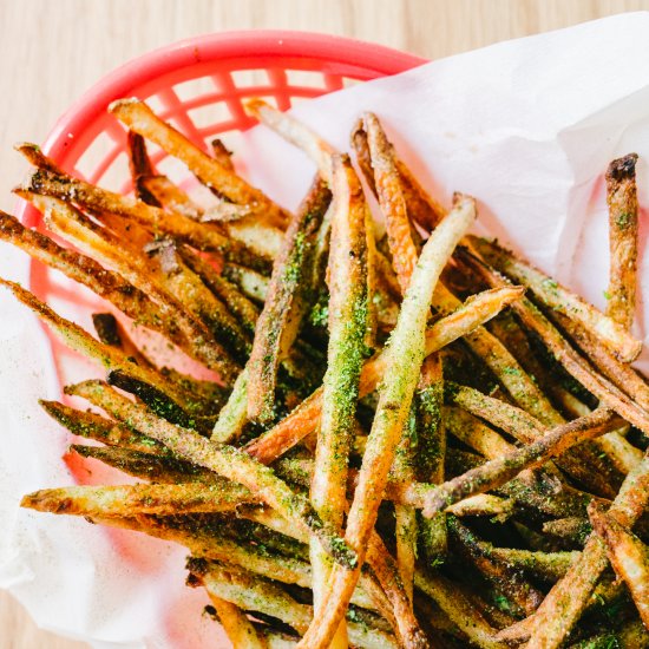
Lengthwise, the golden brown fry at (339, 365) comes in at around 12 cm.
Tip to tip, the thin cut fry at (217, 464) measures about 8 cm.
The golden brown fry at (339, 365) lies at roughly 29 cm from the camera.
